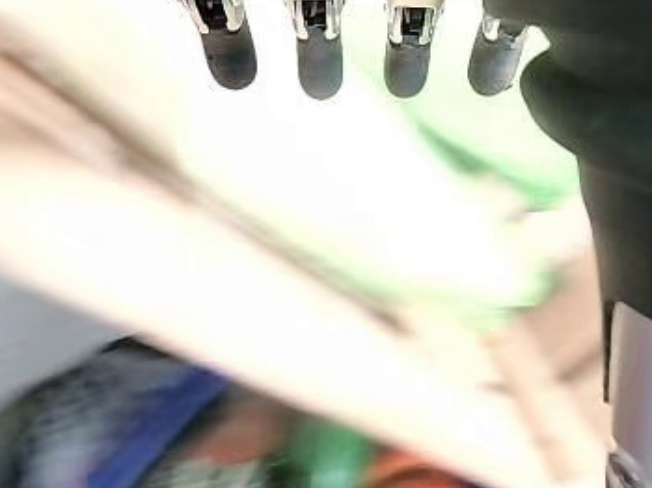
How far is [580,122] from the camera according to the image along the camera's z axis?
0.06 metres

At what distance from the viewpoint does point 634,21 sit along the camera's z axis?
0.159ft

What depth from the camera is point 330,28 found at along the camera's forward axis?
0.484 ft

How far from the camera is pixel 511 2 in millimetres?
62

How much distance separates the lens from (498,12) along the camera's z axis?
6.6 cm

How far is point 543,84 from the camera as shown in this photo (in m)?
0.06

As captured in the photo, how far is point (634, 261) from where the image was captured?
61mm

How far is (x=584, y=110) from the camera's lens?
58mm
